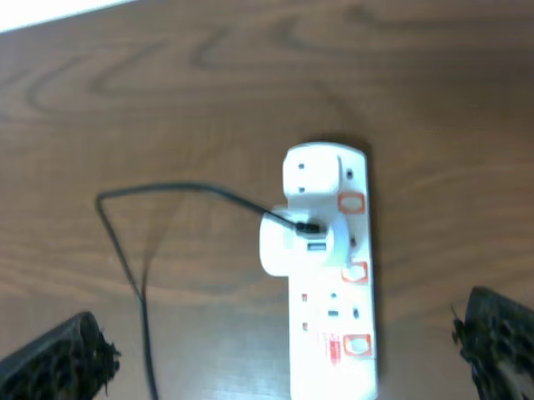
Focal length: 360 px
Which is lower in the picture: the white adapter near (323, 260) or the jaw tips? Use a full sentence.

The jaw tips are lower in the picture.

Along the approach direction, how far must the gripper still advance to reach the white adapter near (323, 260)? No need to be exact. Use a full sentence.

The forward offset of the white adapter near (323, 260) from the gripper's fingertips along the tool axis is 0.15m.

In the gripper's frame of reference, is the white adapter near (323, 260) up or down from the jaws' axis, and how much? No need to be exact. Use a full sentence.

The gripper's vertical error to the white adapter near (323, 260), expressed in its own frame, is 0.08m down.

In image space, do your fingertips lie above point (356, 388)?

Yes.

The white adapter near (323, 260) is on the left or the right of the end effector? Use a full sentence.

To grasp the white adapter near (323, 260), the jaws have to slide right.

